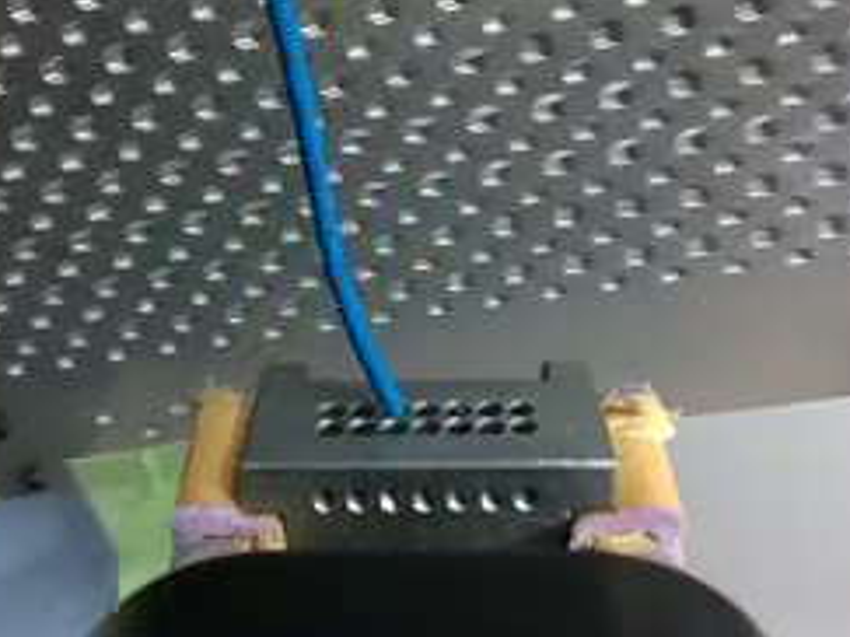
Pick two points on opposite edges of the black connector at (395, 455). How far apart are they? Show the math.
Physical size ~ 3.4 cm
Opposite edges: (243, 455), (606, 455)
Apparent size = 606 - 243 = 363 px
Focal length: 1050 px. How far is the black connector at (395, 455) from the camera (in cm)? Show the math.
Distance from the camera = focal length * physical size / apparent size = 1050 * 3.4 / 363 = 9.8 cm
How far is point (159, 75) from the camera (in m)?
0.311
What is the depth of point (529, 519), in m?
0.100
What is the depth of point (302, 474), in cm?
9.6
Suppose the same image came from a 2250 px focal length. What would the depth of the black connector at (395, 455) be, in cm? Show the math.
Distance from the camera = focal length * physical size / apparent size = 2250 * 3.4 / 363 = 21.1 cm
